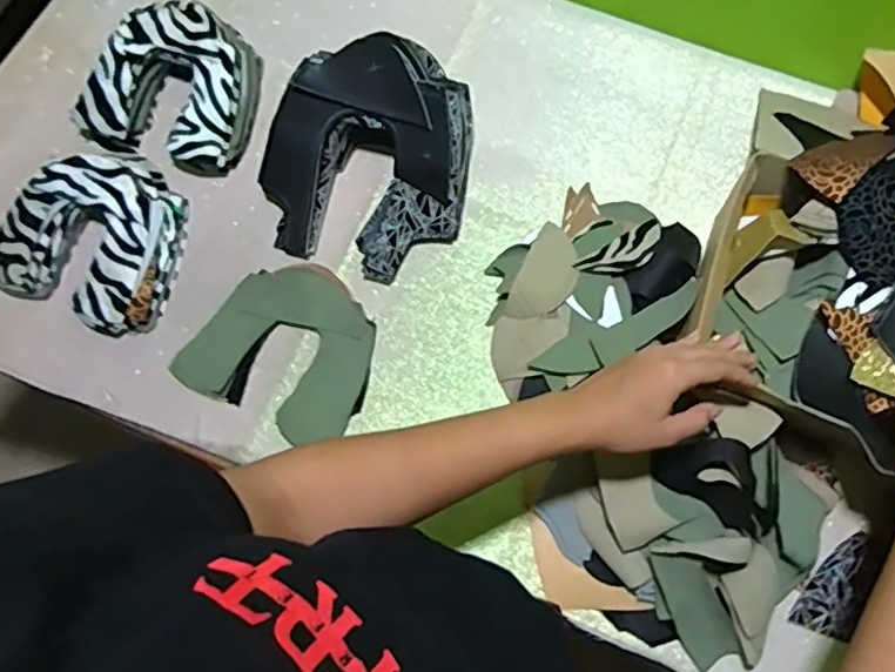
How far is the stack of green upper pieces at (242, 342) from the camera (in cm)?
62.9
